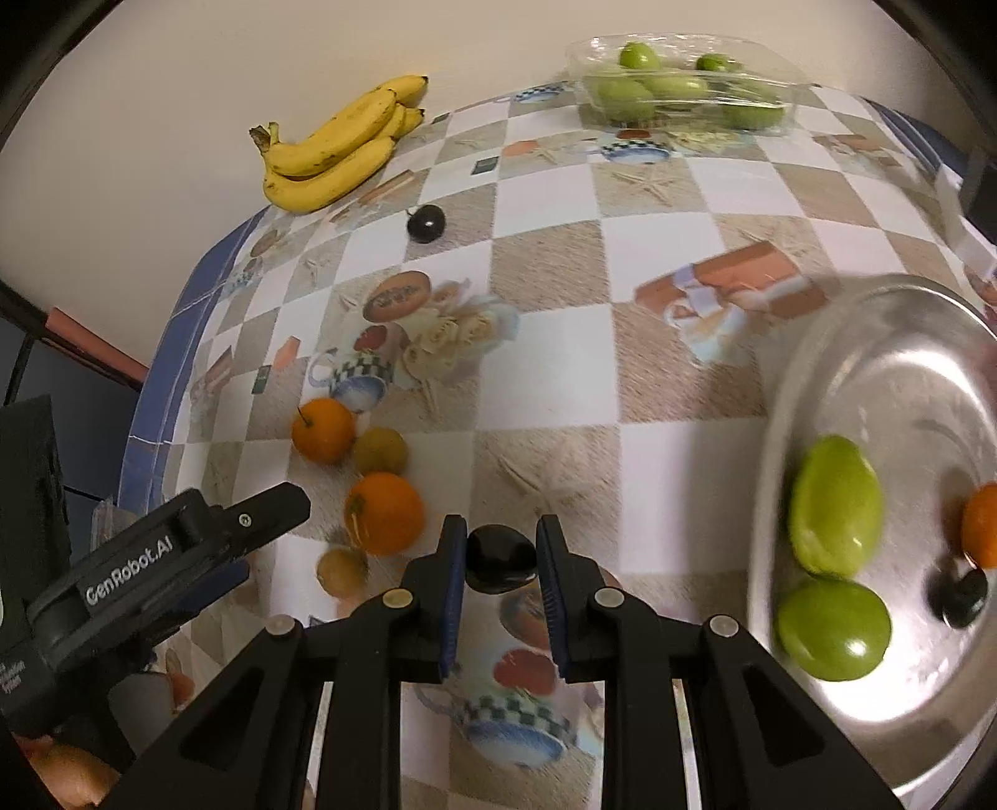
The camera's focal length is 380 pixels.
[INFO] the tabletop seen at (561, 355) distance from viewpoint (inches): 7
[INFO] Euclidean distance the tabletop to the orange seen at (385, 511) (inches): 4
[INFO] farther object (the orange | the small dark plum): orange
